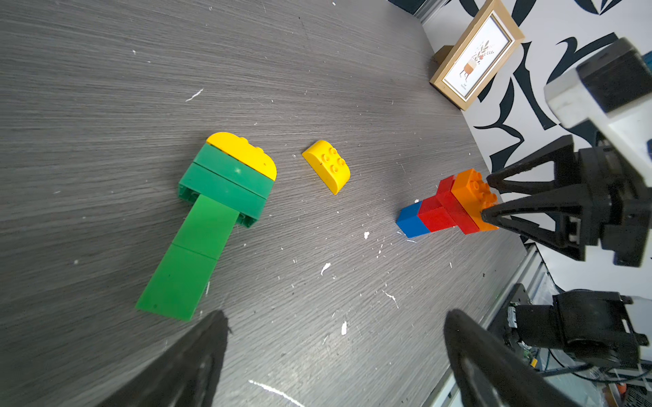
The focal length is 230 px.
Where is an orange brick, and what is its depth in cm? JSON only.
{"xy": [472, 192], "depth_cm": 24.8}
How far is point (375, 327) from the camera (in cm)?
25.9
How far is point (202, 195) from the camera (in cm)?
17.1
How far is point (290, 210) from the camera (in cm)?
24.5
